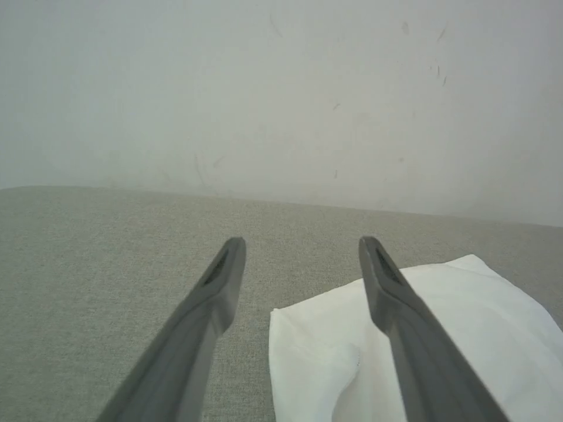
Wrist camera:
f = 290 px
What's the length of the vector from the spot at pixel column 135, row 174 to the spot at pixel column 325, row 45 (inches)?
Around 16.3 in.

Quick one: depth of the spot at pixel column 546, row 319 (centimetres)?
Around 27.5 cm.

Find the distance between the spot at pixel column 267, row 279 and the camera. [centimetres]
Around 29.6 cm.

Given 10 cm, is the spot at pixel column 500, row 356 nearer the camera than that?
No.

